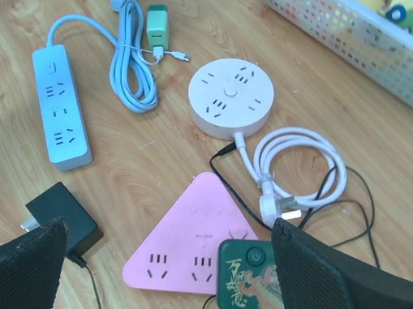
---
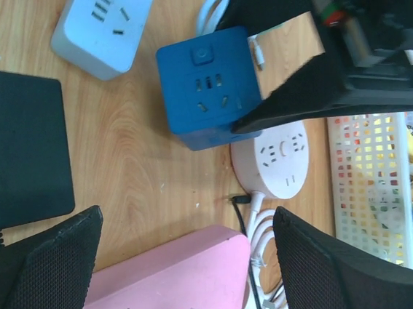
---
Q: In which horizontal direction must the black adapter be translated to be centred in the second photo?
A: right
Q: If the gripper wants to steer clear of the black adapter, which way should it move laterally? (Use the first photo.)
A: right
